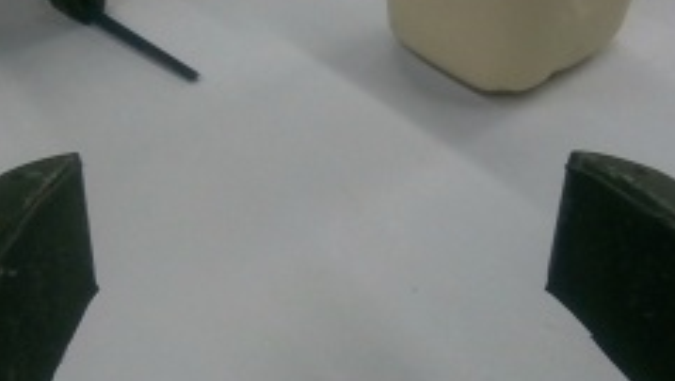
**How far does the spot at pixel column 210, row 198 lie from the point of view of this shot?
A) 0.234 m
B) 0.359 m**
A

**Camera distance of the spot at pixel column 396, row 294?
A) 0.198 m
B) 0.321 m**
A

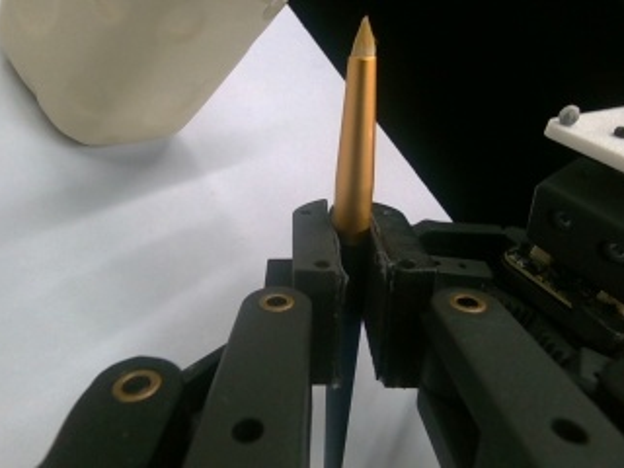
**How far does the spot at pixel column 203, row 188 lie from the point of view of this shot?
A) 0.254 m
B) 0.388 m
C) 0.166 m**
A

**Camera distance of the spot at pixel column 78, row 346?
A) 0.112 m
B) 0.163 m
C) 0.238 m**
B

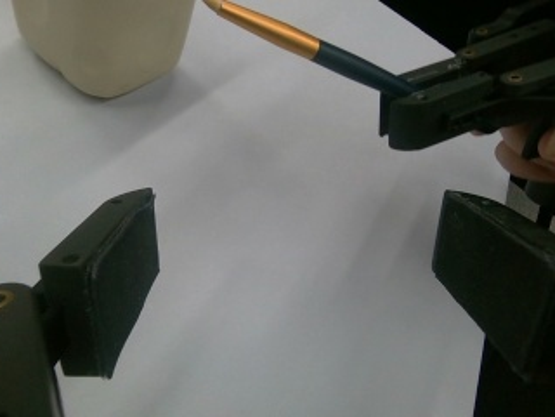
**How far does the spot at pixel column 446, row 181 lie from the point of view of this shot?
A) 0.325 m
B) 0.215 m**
A

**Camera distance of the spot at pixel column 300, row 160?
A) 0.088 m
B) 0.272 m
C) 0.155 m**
B

